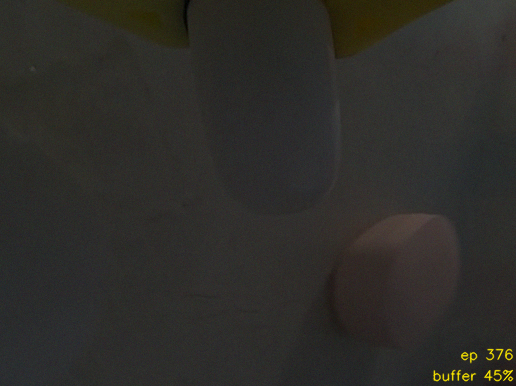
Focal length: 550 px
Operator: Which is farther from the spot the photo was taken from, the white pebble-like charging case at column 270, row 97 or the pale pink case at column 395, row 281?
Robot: pale pink case
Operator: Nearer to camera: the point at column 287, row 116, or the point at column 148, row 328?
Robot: point at column 287, row 116
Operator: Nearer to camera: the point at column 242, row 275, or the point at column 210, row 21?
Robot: point at column 210, row 21
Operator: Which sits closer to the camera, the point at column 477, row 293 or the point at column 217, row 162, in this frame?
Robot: point at column 217, row 162
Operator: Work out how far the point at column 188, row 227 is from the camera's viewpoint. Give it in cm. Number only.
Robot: 14.1
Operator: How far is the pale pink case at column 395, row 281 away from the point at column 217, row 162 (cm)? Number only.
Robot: 11.1
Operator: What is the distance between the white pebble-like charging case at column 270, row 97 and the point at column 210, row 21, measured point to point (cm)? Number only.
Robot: 1.2
